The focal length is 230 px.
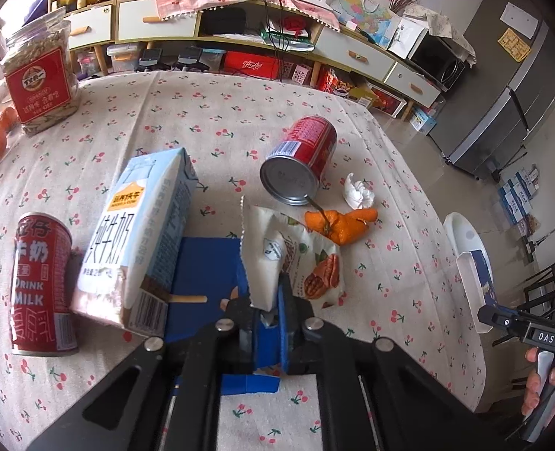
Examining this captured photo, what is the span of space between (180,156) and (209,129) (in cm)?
10.5

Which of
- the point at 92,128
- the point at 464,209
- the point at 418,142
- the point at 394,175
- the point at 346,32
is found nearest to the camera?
the point at 92,128

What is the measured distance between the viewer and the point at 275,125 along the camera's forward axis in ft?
0.848

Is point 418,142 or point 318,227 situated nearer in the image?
point 318,227

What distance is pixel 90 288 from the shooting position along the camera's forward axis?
8.3cm

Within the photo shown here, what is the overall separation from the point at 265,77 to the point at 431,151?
3.937ft

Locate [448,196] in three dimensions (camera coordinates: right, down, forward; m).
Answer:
(0.984, -0.163, 1.038)

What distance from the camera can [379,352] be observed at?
0.062 metres

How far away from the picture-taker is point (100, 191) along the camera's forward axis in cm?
14.7

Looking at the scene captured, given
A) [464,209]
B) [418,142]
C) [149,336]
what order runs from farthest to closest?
1. [418,142]
2. [464,209]
3. [149,336]

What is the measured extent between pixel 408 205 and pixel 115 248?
30.9cm

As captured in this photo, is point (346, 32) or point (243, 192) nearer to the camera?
point (243, 192)

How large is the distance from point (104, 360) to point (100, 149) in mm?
186

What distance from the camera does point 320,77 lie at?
3.440ft

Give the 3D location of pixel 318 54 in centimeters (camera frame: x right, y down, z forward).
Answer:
(21.0, -82.9, 87.7)

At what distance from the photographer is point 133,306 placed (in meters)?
0.083

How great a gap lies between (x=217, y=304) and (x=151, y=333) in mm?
45

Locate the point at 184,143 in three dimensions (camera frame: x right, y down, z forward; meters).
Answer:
(-0.092, -0.082, 0.204)

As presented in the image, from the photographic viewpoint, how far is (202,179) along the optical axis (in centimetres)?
19.1

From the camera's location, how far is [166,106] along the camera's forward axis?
22.1 centimetres

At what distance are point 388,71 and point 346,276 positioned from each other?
133.4 cm

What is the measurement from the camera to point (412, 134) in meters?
1.291

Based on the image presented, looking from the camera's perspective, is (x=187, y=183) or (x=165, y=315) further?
(x=187, y=183)
